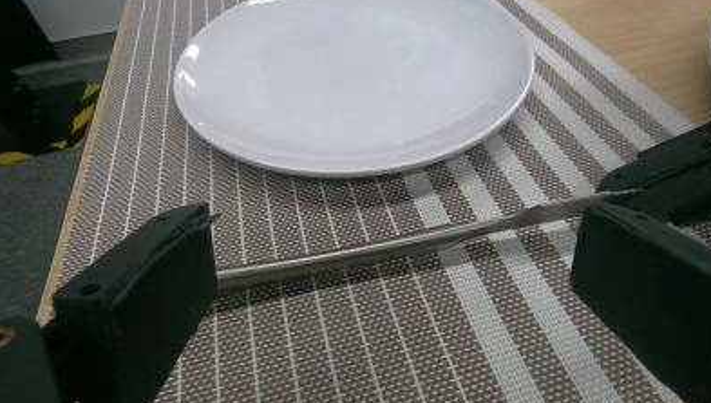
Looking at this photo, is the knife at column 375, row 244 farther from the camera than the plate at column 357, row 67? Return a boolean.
false
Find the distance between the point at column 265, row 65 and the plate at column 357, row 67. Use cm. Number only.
5.7
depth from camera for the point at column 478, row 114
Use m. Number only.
0.193
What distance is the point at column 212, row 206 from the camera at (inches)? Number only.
7.1
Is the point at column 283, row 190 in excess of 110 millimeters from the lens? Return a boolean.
true
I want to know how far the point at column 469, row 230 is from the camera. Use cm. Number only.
15.8
